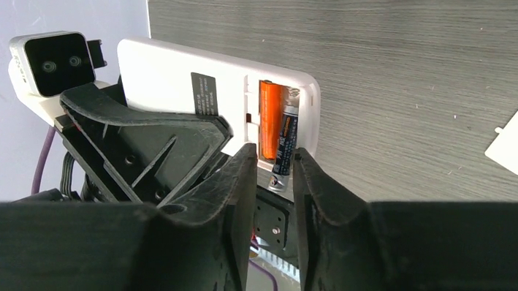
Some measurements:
the orange battery at (270, 102) depth value (centimeters): 15
